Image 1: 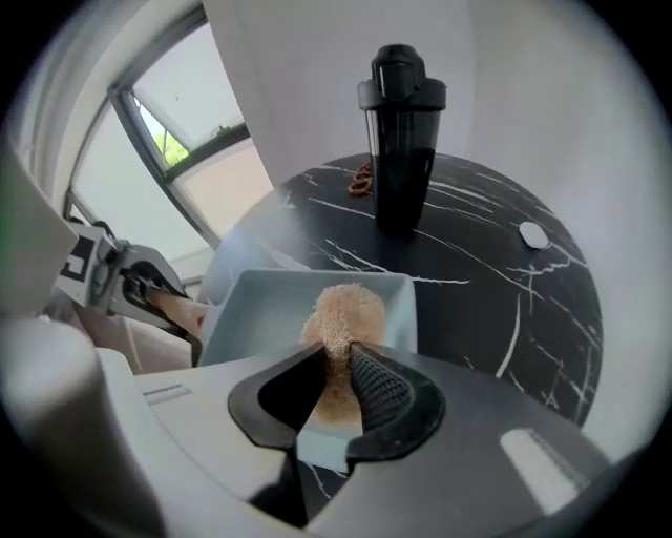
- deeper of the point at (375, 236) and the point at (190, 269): point at (190, 269)
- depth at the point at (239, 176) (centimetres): 90.7
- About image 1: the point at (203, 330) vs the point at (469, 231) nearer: point at (203, 330)
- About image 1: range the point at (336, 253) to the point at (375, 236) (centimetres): 6.3
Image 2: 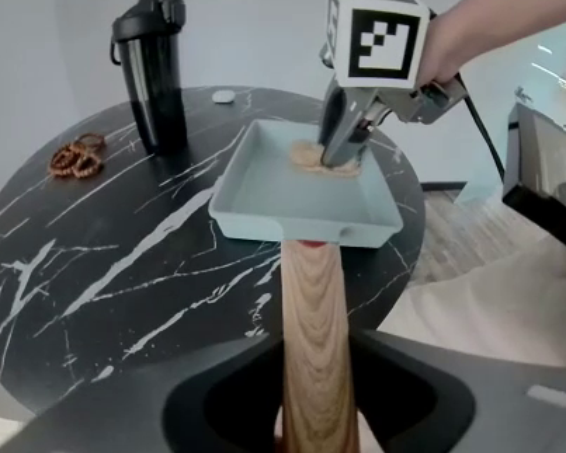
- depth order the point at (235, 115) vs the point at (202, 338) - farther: point at (235, 115)
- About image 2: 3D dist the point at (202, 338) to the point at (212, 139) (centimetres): 29.6
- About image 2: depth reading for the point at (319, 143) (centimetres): 26.5
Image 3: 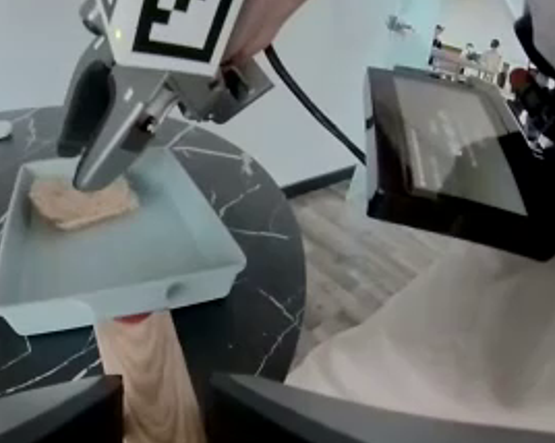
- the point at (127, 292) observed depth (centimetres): 15.6
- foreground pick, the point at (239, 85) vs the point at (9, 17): point at (239, 85)
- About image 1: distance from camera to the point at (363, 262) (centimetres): 20.3
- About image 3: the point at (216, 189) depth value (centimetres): 34.2
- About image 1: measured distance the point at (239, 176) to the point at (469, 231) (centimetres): 125.8
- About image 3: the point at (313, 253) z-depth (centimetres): 142.6
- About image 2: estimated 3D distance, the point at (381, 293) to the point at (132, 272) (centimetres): 20.8
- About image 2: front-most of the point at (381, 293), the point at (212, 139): point at (381, 293)
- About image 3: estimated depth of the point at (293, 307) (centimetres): 22.7
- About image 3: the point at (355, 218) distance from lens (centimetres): 176.0
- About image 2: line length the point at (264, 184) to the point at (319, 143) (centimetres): 9.4
